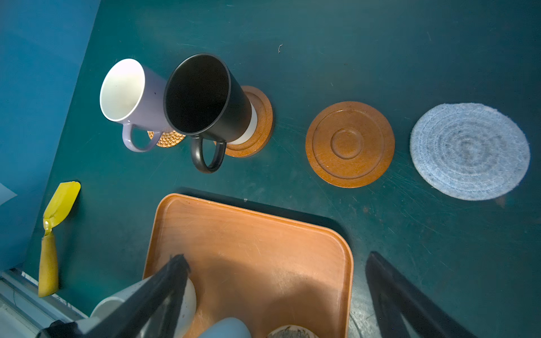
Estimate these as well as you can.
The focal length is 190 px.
what depth is the spot at pixel [45, 304] at
(Unit: inches) Leave out the unit. -> 13.9
I want to know how far the spot at pixel [82, 54] is from the camera. (Unit: inches) Leave out the unit. -> 18.3
So how far is the spot at pixel [119, 145] from the spot at pixel [82, 54]? (Unit: inches) Leave out the unit. -> 11.0
How far is the spot at pixel [119, 145] from where the picture was taken? (Unit: inches) Leave out the unit. -> 15.1
Quick one: depth of the spot at pixel [400, 82]? (Unit: inches) Leave out the unit. -> 10.0
What distance is the spot at pixel [149, 152] from the camera at? (Unit: inches) Leave out the unit. -> 14.1
